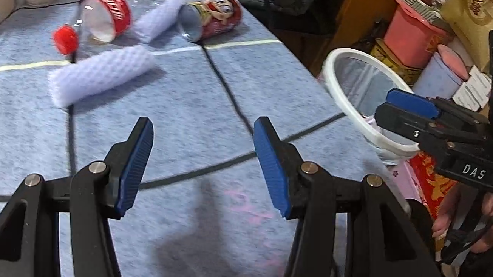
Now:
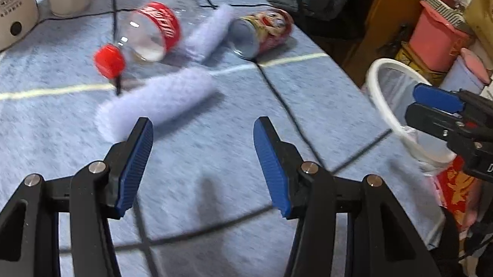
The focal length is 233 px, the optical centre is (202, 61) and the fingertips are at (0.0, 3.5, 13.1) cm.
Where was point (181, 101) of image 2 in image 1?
[120, 73]
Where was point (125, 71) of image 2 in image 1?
[80, 50]
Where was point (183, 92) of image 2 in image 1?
[122, 64]
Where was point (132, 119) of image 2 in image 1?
[77, 87]
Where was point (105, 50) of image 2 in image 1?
[62, 30]
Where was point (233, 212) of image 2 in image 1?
[157, 174]
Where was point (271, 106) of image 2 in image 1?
[209, 83]
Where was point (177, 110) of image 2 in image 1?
[115, 81]
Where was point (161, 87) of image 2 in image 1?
[103, 59]
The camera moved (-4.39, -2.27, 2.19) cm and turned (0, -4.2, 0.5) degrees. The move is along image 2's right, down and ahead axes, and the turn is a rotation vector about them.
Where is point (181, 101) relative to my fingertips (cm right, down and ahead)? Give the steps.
Same point in image 1: (120, 73)
Lens distortion: small
With the camera's turn undone = (120, 73) rotated by (0, 4.2, -0.5) degrees = (139, 73)
Disparity in x = 139 − 181 = -42 px
Pixels from centre = 139 − 202 = -63 px
Depth = (focal length × move right − pixels from centre × move ahead) / disparity = (233 × (-4.39) − (-63) × 2.19) / (-42) = (-1022.87 − (-137.97)) / (-42) = -884.9 / (-42) = 21.1 cm
Right of the camera = (x − centre x) × depth / focal length = (181 − 202) × 21.1 / 233 = -1.9 cm
Down from the camera = (y − centre y) × depth / focal length = (101 − 61) × 21.1 / 233 = 3.6 cm
From the fingertips = (right, down, depth) − fingertips = (-1.9, 3.6, 21.1) − (0.0, 3.5, 13.1) = (-1.9, 0.1, 8.0) cm
Would the fingertips close on that exact spot? no
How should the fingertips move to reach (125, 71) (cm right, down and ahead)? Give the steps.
Same point in image 1: (80, 50)
Lens distortion: too large to triangulate
Estimated depth ≈ 24.0 cm
Right of the camera ≈ -8.2 cm
Down from the camera ≈ 1.1 cm
From the fingertips = (right, down, depth) − fingertips = (-8.2, 1.1, 24.0) − (0.0, 3.5, 13.1) = (-8.2, -2.4, 10.9) cm
Would the fingertips close on that exact spot? no
